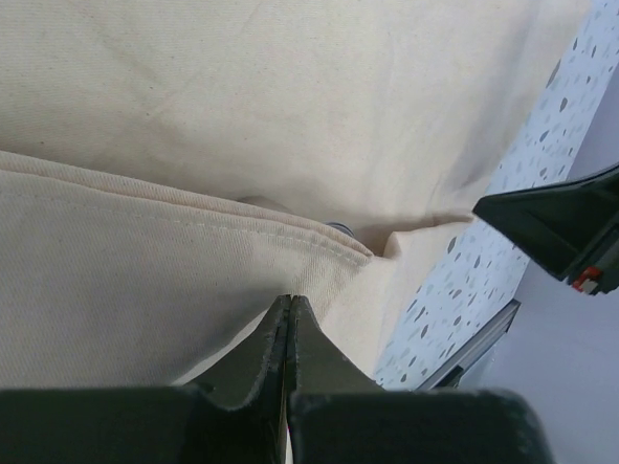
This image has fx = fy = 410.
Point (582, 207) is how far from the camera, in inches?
10.2 in
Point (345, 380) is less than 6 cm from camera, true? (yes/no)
no
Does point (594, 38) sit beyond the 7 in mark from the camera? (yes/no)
yes
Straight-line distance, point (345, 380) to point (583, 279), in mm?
255 mm
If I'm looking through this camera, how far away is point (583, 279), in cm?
26.2 cm
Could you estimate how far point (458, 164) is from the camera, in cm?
30.8 cm
